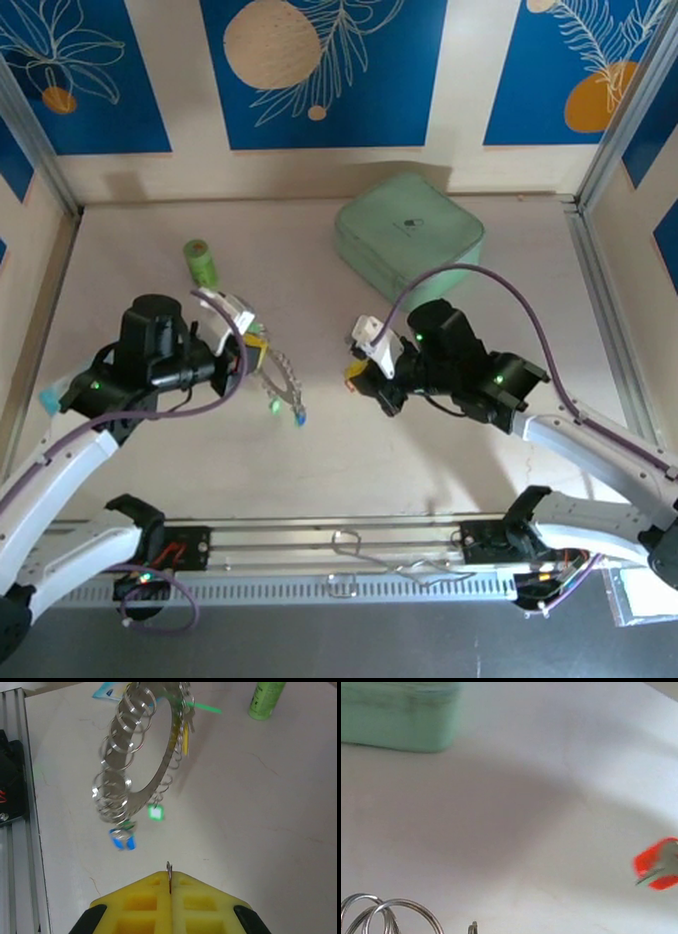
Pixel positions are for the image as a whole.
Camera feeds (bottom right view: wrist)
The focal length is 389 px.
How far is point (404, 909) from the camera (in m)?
0.347
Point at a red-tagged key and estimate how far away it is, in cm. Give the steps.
Location: (664, 865)
Opposite edges: (657, 842), (675, 884)
Span in the image = √((675 − 657)² + (884 − 842)²) = 46 px
True span ≈ 2.2 cm
Distance from the camera = focal length × true span / span in the image = 389 × 2.2 / 46 = 18.6 cm
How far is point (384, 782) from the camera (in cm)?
42.4
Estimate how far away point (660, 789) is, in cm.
49.3
